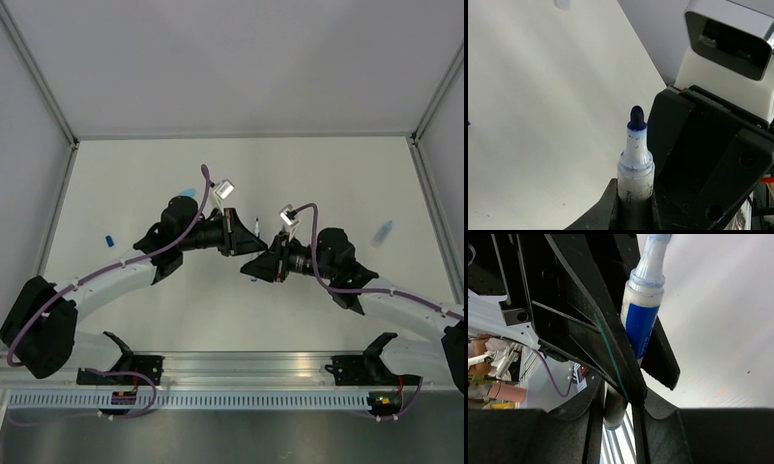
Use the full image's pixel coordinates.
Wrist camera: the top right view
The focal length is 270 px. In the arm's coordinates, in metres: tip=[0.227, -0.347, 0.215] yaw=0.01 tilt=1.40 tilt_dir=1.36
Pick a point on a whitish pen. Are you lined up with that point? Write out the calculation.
Whitish pen: at (634, 170)
Where the gripper would land, going straight down: (473, 222)
Gap right in the picture ≈ -0.037 m (measured parallel to the ground, though from here the point appears right of the landing spot)
Gap up in the picture ≈ -0.009 m (measured parallel to the ground, though from here the point appears above the landing spot)
Picture right, in the arm's axes = (cos(yaw), sin(yaw)) = (cos(0.01), sin(0.01)) = (1.000, 0.010)
Picture up, in the arm's axes = (-sin(yaw), cos(yaw)) = (-0.010, 1.000)
Move = gap right * picture right + gap up * picture up = -0.037 * (1.000, 0.010) + (-0.009) * (-0.010, 1.000) = (-0.037, -0.009) m
New position = tip + move = (0.227, -0.347) + (-0.037, -0.009) = (0.190, -0.356) m
Length of the move = sqrt((-0.037)^2 + (-0.009)^2) = 0.038 m
Lined up (within 0.02 m)? 0.038 >= 0.02, so no
